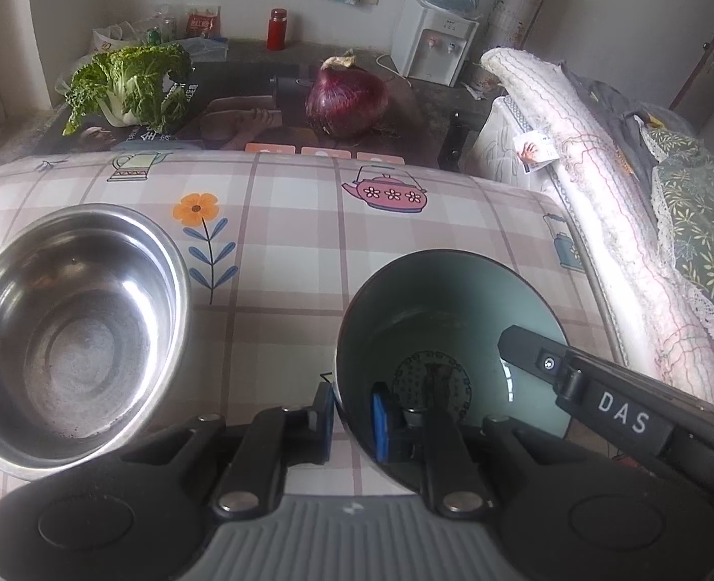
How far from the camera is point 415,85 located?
1502 mm

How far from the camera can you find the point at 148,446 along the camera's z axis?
0.071m

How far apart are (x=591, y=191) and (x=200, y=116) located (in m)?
0.468

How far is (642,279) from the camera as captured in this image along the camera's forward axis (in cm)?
27.8

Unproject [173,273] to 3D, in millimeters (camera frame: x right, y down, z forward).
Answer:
(-97, -10, 184)

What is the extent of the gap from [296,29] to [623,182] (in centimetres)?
171.0

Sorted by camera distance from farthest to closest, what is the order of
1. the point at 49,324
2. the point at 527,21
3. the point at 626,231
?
the point at 527,21
the point at 626,231
the point at 49,324

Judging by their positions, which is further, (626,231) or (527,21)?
(527,21)

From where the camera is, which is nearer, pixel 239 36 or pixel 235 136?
pixel 235 136

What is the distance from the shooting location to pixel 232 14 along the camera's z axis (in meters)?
1.356

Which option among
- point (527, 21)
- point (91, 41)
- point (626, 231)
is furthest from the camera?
point (527, 21)

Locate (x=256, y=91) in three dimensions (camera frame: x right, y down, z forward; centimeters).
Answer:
(-13.9, -28.1, 46.9)

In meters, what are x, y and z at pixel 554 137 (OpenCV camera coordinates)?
(0.238, -0.185, 0.386)

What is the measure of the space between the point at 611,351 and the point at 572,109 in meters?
0.307

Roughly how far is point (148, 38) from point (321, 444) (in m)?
1.754

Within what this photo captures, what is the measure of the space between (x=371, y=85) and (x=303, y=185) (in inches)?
6.87

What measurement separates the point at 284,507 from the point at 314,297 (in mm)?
195

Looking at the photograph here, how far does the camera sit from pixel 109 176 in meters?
0.273

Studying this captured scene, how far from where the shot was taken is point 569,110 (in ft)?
1.262

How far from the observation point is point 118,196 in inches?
10.30

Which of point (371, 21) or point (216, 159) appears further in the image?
point (371, 21)

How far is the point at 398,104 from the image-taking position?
19.96 inches

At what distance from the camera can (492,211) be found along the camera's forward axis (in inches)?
13.33
